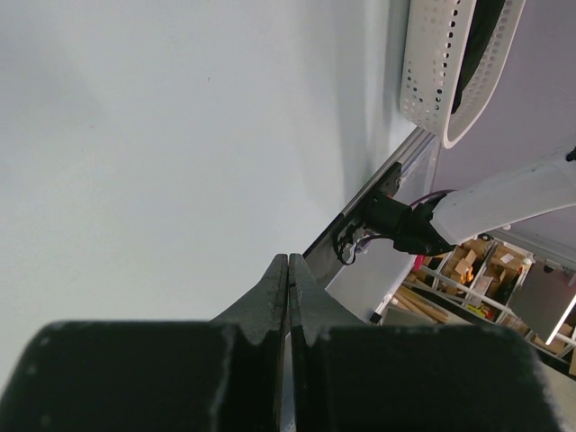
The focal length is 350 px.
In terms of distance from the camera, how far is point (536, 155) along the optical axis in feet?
2.17

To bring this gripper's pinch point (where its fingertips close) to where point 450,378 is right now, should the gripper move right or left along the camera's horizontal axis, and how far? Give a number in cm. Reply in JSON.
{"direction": "right", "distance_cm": 1.6}

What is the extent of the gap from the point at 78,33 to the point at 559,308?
121.6cm

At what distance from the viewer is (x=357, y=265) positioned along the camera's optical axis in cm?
67.3

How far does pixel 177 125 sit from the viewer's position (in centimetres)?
25.2

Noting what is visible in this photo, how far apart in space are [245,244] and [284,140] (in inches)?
4.56

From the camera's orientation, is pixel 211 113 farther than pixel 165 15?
Yes

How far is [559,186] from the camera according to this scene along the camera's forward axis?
0.35 m

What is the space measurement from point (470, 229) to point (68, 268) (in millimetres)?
449

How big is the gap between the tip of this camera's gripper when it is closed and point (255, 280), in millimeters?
279

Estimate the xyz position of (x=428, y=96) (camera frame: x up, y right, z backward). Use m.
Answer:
(0.161, 0.182, -0.461)

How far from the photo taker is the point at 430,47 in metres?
0.42

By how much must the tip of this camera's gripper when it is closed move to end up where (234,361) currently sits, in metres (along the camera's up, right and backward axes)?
(0.002, -0.004, 0.111)

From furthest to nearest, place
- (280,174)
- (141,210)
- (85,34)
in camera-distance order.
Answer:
(280,174), (141,210), (85,34)

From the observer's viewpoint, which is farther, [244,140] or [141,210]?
[244,140]

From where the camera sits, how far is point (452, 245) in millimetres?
497

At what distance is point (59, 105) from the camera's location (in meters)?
0.19

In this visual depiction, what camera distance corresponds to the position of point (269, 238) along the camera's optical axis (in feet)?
1.33

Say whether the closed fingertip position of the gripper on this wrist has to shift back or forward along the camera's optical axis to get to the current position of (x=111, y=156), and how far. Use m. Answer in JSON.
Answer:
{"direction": "forward", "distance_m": 0.075}

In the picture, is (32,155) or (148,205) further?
(148,205)

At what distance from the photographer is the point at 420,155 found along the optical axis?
683 millimetres

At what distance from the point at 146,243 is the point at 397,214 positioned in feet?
1.27

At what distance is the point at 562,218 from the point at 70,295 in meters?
0.87

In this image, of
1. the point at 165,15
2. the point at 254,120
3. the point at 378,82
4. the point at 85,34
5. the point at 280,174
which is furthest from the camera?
the point at 378,82

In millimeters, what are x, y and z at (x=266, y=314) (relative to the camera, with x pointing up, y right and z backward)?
(-23, -6, -84)

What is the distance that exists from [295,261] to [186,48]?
17.9 cm

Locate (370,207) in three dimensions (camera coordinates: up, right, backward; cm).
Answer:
(1.8, 12.7, -56.3)
